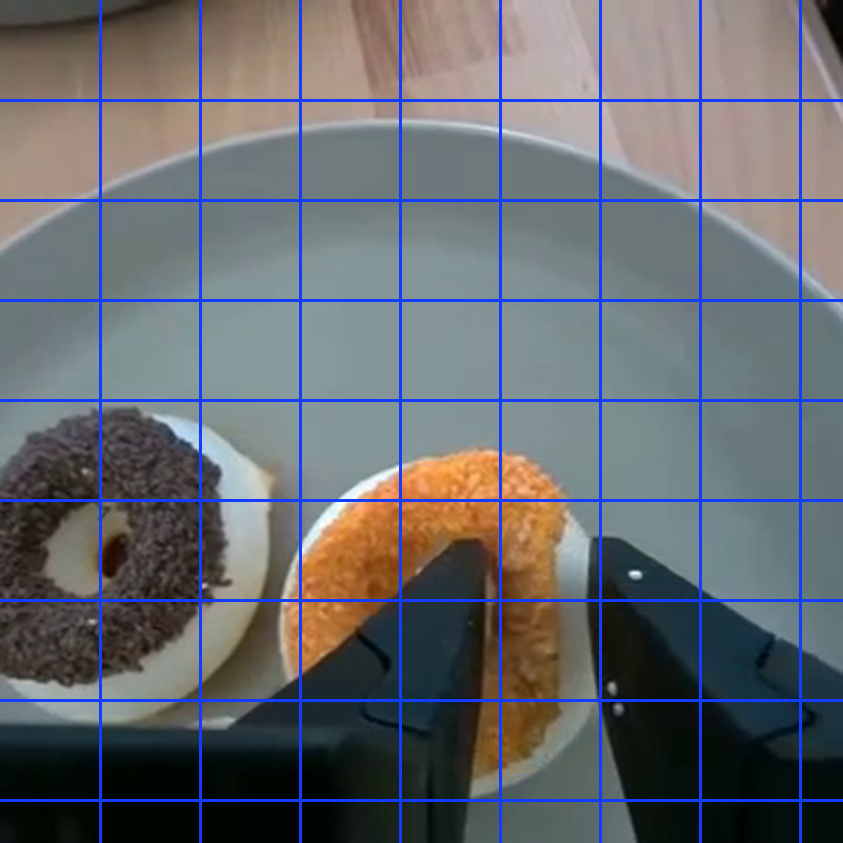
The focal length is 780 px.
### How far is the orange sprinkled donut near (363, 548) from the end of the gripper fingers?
Around 2.2 centimetres to the orange sprinkled donut near (363, 548).

